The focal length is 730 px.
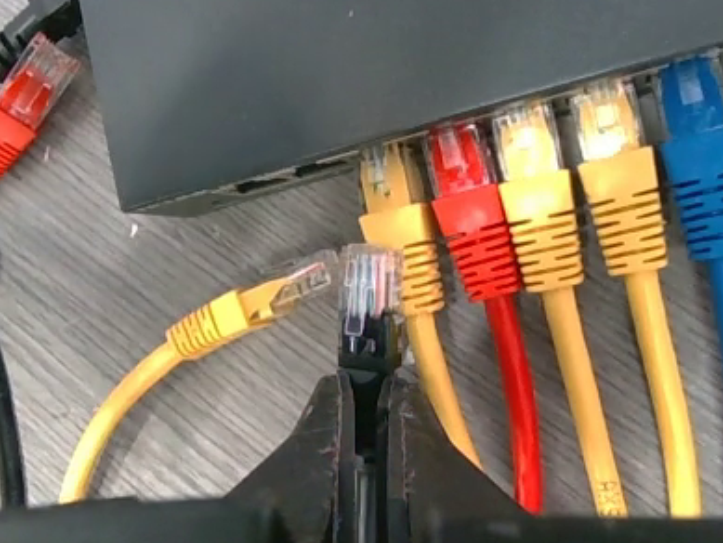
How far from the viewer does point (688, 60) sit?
12.1 cm

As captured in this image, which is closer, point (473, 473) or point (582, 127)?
point (473, 473)

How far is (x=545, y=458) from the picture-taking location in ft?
0.495

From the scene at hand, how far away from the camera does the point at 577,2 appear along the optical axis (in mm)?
124

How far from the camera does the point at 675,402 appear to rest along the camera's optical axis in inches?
5.27

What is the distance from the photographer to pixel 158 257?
0.612 ft

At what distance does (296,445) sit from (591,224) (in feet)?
0.256

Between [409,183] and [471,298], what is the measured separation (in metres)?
0.026

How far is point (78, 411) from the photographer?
198mm

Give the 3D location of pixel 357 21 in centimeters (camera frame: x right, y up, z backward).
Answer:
(-0.1, 4.6, -13.8)

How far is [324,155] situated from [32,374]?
0.379ft

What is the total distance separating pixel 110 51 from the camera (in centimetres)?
15.9

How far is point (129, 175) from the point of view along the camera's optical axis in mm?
158

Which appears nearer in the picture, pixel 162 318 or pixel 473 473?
pixel 473 473

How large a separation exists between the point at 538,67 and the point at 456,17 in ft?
0.058

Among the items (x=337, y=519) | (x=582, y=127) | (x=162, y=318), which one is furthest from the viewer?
(x=162, y=318)

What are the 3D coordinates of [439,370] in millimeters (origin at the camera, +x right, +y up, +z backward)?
(16, -21, -149)

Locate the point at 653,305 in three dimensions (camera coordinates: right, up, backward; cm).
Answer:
(5.4, -0.6, -13.3)

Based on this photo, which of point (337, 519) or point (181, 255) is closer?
point (337, 519)

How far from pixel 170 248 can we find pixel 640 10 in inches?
4.73

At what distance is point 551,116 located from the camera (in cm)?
13.4

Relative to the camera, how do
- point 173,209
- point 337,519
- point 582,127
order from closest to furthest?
point 337,519 < point 582,127 < point 173,209

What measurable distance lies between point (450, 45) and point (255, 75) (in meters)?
0.040
